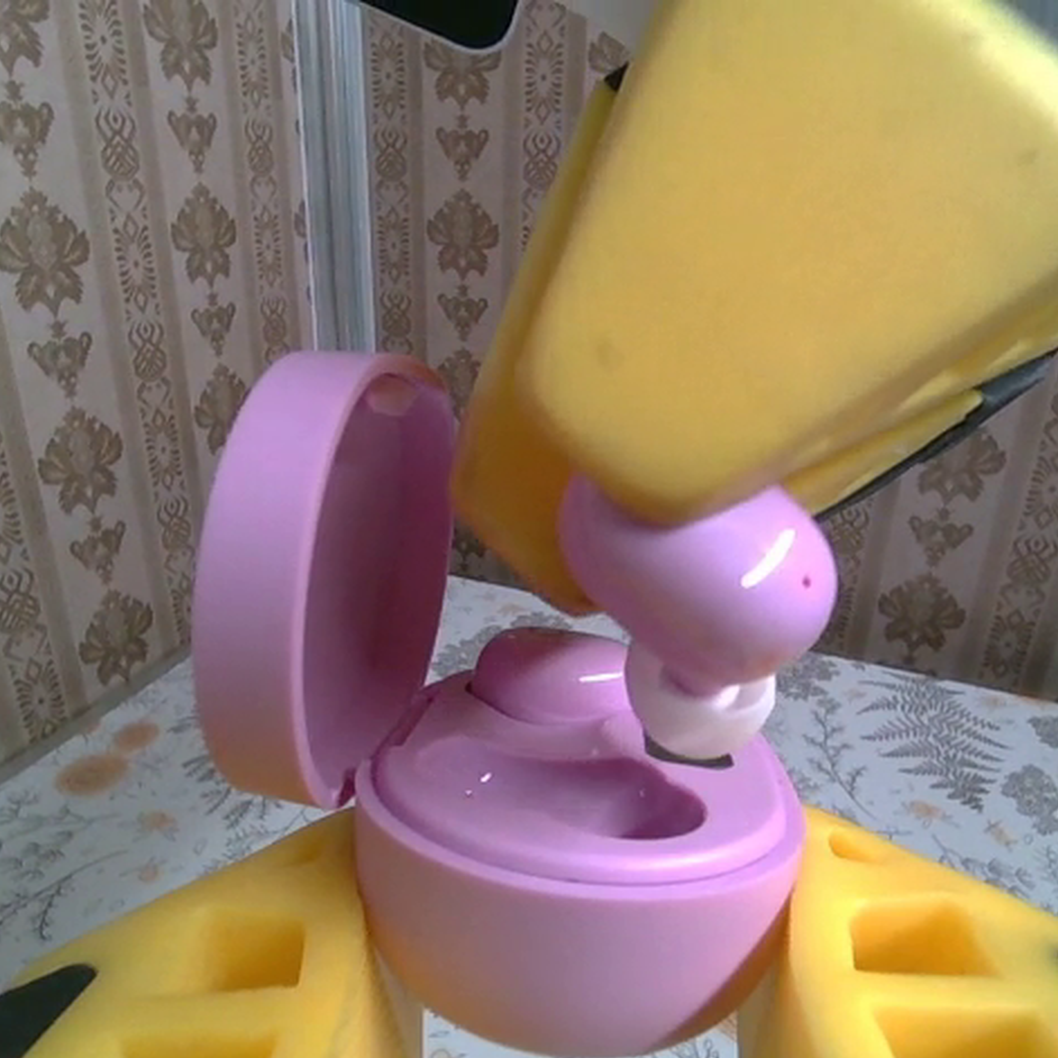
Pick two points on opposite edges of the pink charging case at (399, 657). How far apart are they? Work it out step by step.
Physical size ~ 5.6 cm
Edge pixels: (222, 461), (723, 1016)
Apparent size = sqrt((723 - 222)**2 + (1016 - 461)**2) = 748 px
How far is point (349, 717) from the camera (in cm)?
8.7
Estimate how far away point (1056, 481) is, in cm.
64.9
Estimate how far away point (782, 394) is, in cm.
5.2
